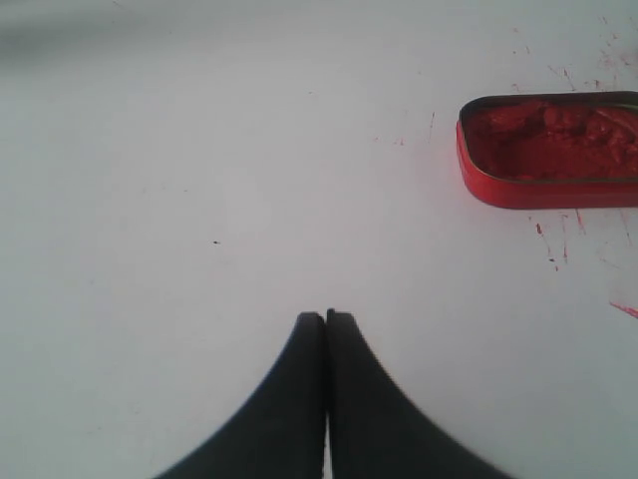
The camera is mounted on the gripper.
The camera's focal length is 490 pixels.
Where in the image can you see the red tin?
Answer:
(551,148)
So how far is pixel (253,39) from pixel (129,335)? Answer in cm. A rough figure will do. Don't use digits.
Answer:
Thirty-four centimetres.
